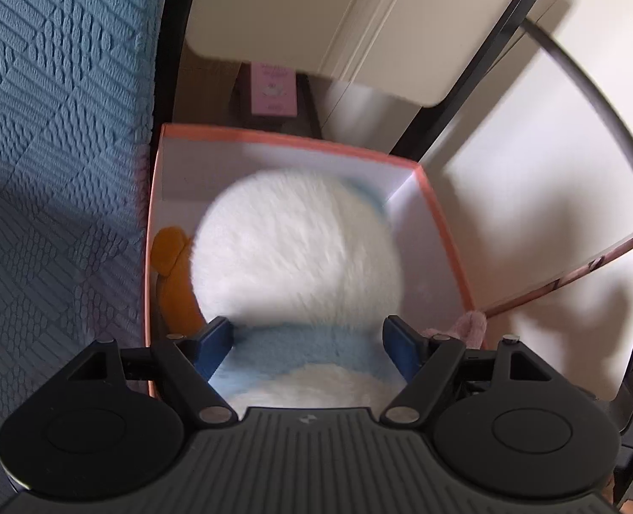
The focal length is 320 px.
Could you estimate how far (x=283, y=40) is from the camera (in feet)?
0.748

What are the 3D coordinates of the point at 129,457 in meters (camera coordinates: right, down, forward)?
(-0.034, 0.038, 0.043)

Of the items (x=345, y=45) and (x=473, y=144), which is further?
(x=473, y=144)

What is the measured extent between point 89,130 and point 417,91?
1.096 ft

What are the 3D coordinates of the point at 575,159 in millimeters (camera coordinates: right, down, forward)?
(300, -109, 264)

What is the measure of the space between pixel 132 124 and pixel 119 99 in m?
0.027

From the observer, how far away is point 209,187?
32.5cm

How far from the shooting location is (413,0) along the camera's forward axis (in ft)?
0.688

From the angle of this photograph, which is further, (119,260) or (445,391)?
(119,260)

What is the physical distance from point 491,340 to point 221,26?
1.601ft

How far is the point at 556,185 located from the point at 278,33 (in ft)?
1.121

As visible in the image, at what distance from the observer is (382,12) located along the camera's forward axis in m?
0.220

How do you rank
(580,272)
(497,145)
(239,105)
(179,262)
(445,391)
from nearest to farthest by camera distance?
(445,391) → (179,262) → (580,272) → (497,145) → (239,105)

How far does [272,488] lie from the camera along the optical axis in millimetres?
42

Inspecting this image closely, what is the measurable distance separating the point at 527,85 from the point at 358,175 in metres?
0.283

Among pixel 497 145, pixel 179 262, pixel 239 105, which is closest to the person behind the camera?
pixel 179 262

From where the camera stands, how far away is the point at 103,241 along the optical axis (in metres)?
0.303

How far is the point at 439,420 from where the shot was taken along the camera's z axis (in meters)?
0.058

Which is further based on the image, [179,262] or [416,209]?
[416,209]

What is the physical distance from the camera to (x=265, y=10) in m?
0.196

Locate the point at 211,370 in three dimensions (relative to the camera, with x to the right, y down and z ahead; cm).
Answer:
(-3.8, 4.2, 10.7)

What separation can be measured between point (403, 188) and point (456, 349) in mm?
334

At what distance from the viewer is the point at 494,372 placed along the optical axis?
0.244ft
